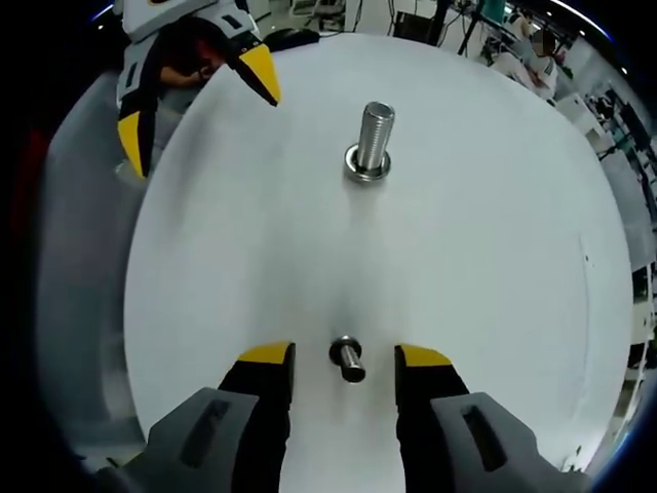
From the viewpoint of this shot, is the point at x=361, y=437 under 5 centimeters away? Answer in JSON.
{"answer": false}
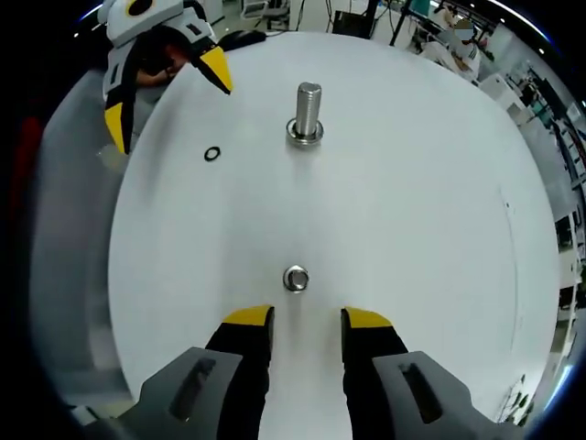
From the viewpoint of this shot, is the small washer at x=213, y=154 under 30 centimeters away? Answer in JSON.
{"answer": true}
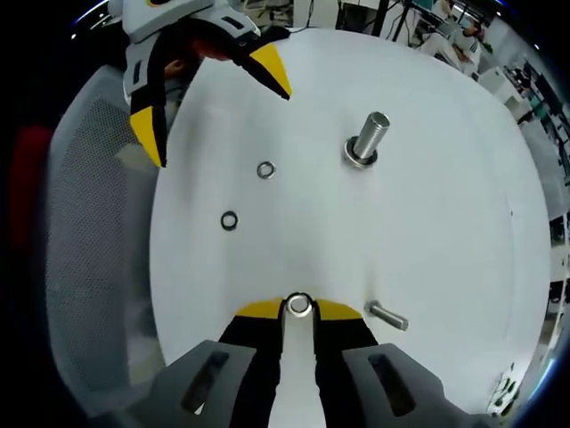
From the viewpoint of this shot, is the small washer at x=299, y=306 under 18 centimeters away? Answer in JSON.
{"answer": true}
